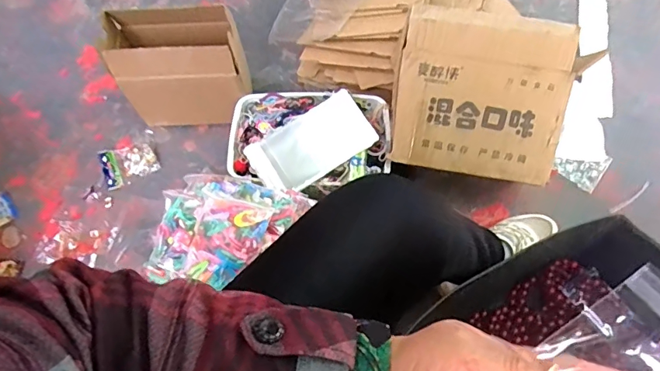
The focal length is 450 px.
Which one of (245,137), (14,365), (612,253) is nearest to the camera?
(14,365)

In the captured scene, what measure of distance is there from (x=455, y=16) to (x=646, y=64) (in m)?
0.586

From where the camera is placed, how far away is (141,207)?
0.878 m

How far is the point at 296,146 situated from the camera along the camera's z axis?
31.45 inches

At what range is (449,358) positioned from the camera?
23.7cm

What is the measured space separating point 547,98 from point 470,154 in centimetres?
15.2

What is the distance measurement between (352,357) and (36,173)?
897 mm

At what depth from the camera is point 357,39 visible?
2.991 ft

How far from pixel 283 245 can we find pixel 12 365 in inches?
10.06

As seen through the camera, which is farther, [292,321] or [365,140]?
[365,140]

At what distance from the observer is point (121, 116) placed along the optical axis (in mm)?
964

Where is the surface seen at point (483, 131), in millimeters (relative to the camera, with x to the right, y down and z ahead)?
(258, -91, 757)

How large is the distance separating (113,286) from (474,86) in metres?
0.639

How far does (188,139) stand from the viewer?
3.183ft

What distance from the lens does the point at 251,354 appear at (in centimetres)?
26.5

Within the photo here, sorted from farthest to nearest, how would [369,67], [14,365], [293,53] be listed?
[293,53], [369,67], [14,365]

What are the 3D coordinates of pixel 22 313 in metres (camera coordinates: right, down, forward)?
(-0.156, 0.065, 0.229)

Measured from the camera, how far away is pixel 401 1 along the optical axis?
36.85 inches

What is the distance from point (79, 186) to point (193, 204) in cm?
38.2

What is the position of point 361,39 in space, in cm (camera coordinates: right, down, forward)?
(6.4, -29.6, 90.9)

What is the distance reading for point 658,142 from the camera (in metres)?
0.924

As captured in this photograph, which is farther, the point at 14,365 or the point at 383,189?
the point at 383,189

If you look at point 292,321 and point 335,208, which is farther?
point 335,208
